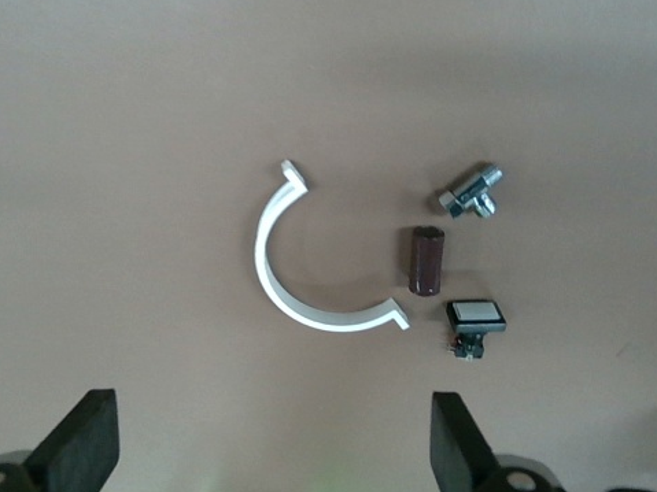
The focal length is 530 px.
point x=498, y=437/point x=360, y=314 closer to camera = point x=360, y=314
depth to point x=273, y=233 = 19.6 inches
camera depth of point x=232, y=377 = 22.3 inches
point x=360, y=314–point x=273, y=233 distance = 4.7 inches
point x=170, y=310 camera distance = 20.7 inches
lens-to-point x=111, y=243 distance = 19.4 inches
